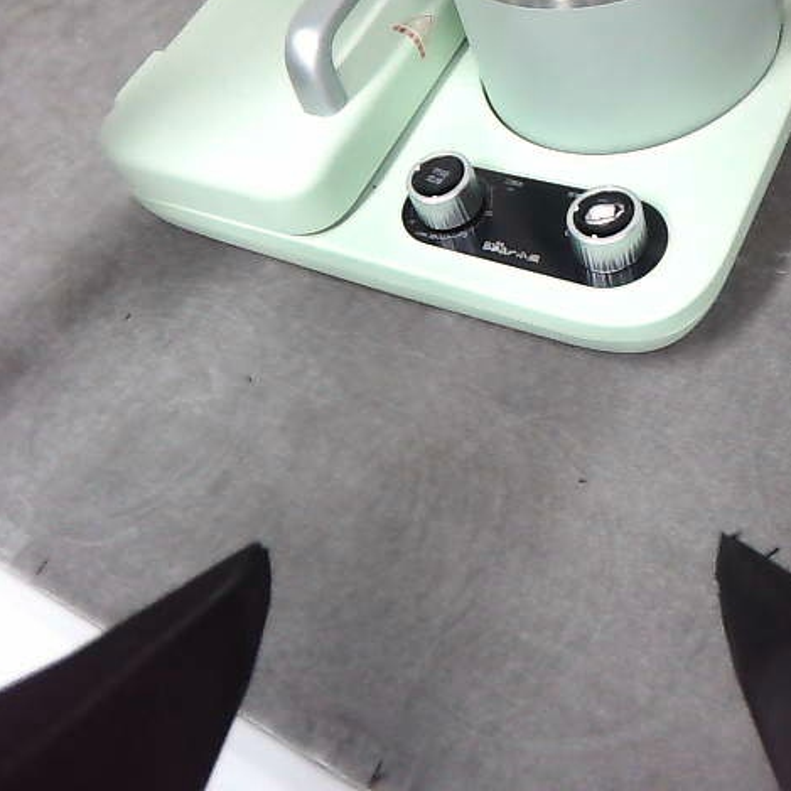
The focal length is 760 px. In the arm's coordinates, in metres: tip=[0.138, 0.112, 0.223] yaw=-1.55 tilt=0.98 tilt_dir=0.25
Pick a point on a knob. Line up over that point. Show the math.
Knob: pixel (442, 184)
Where the gripper would land: (661, 746)
Offset right in the image ~ -0.065 m
Offset up in the image ~ 0.230 m
Image right, in the arm's axes = (cos(yaw), sin(yaw)) = (cos(-1.55), sin(-1.55)) = (0.021, -1.000)
Image up, in the arm's axes = (-sin(yaw), cos(yaw)) = (1.000, 0.021)
Move = offset right * image right + offset up * image up = -0.065 * (0.021, -1.000) + 0.230 * (1.000, 0.021) = (0.229, 0.070) m
Target = tip + move = (0.138, 0.112) + (0.229, 0.070) = (0.367, 0.182) m
Distance to move = sqrt(0.229**2 + 0.070**2) = 0.239 m
Lined up before the move (within 0.02 m)? 0.239 >= 0.02, so no
